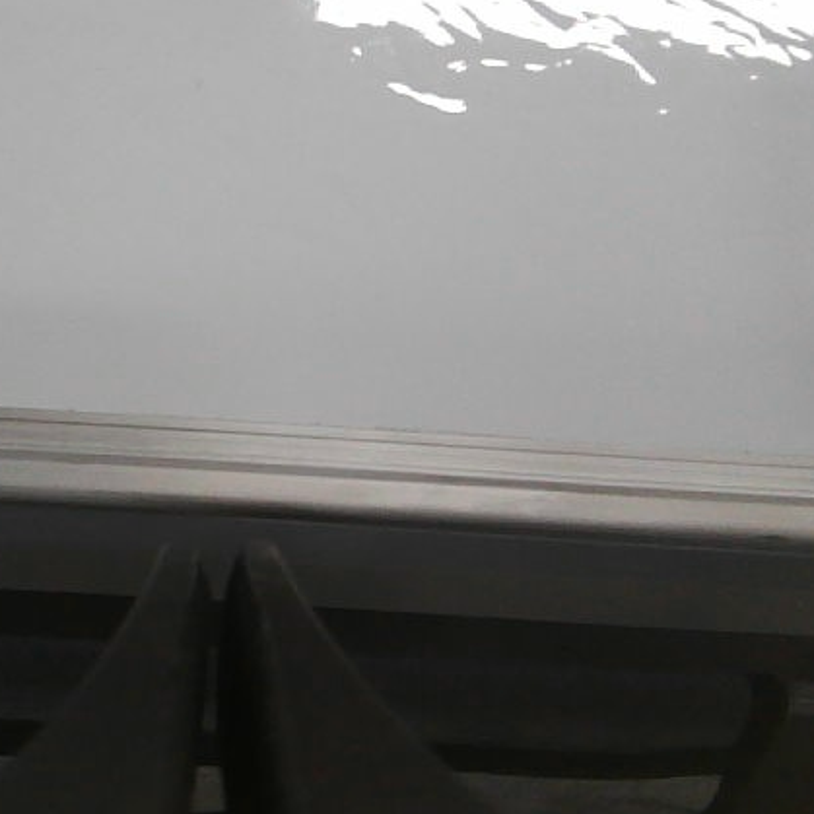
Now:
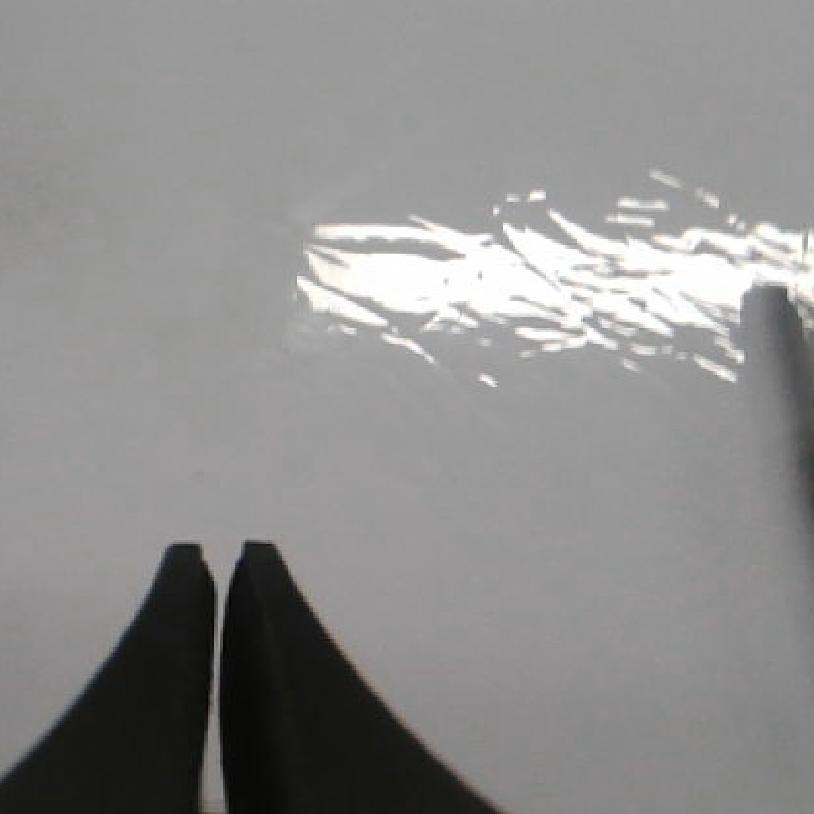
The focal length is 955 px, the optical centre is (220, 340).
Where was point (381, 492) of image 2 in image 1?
[413, 120]
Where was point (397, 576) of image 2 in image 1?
[423, 213]
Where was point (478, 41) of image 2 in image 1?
out of view
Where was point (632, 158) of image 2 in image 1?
out of view
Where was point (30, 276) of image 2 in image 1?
out of view
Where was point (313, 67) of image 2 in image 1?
out of view
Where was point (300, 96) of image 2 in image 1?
out of view
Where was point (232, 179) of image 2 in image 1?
out of view
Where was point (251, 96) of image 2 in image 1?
out of view
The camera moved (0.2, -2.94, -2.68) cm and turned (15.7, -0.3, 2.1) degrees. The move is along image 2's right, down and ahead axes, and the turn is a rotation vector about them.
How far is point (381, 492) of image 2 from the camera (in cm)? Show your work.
Match in image 1: (413, 120)
Lens distortion: small
With the camera's turn undone = (413, 120) rotated by (-15.7, 0.3, -2.1) degrees = (410, 379)
Shift in y = 379 - 492 = -113 px
Pixels from centre = 379 - 340 = 39 px
Depth = (focal length * move down - pixels from centre * move ahead) / shift = (955 * (-2.94) - 39 * (-2.68)) / (-113) = (-2807.7 - (-104.52)) / (-113) = -2703.18 / (-113) = 23.9 cm
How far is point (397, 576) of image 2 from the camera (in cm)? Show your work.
Match in image 1: (423, 213)
Lens distortion: small
With the camera's turn undone = (423, 213) rotated by (-15.7, 0.3, -2.1) degrees = (428, 469)
Shift in y = 469 - 576 = -107 px
Pixels from centre = 469 - 340 = 129 px
Depth = (focal length * move down - pixels from centre * move ahead) / shift = (955 * (-2.94) - 129 * (-2.68)) / (-107) = (-2807.7 - (-345.72)) / (-107) = -2461.98 / (-107) = 23.0 cm
